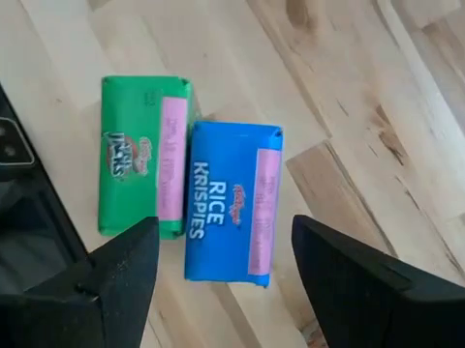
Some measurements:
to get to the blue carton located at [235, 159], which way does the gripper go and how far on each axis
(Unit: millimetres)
Right: 5 mm, up: 14 mm, forward: 35 mm
